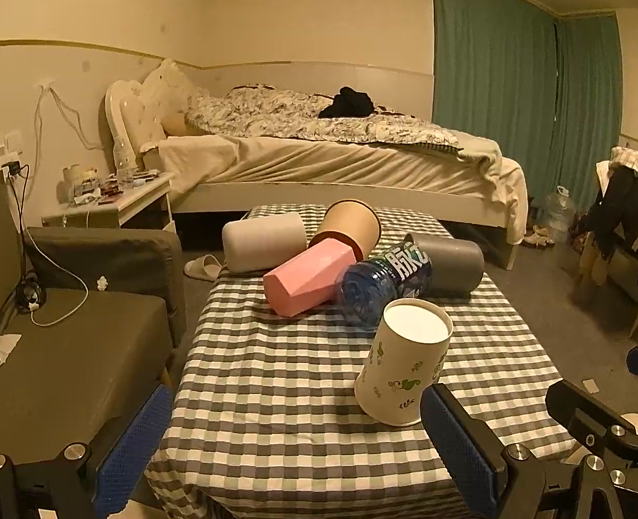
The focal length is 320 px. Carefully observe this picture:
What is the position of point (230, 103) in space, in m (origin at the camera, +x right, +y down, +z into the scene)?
(-0.481, -0.906, 1.611)

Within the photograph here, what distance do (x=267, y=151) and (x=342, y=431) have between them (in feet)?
4.334

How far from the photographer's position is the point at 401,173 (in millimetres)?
1403

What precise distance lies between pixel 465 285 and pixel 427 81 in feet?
9.282

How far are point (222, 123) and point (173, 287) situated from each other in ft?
3.575

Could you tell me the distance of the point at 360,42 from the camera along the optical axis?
7.622 ft

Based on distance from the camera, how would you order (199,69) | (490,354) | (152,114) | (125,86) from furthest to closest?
(199,69)
(152,114)
(125,86)
(490,354)

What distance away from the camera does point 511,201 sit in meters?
1.416

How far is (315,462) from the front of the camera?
0.190 m

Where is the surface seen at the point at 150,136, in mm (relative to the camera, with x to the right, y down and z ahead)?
(-867, -676, 1419)

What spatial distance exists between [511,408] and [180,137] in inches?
65.87

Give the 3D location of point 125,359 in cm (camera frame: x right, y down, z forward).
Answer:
(-39.0, 19.3, 52.8)

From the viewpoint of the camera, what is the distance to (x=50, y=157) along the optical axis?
2.794ft

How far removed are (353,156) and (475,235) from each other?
1.016 m

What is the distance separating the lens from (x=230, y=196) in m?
1.401

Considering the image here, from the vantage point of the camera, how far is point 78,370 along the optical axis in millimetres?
464

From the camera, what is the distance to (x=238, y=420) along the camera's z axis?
0.216 m

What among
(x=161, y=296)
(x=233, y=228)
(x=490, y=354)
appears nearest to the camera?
(x=490, y=354)

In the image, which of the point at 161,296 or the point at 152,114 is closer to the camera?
the point at 161,296

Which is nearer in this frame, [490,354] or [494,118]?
[490,354]

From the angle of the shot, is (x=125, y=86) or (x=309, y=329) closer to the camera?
(x=309, y=329)

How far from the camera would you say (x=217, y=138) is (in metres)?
1.378

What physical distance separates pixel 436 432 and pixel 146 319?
713mm
